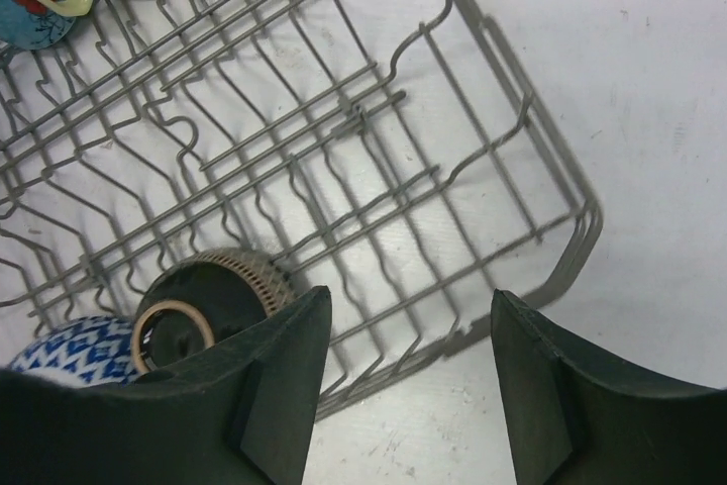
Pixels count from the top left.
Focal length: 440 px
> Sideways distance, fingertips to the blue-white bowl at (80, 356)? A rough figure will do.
Left by 8 inches.
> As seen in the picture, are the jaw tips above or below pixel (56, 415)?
Above.
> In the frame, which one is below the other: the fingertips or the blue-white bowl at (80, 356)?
The blue-white bowl at (80, 356).
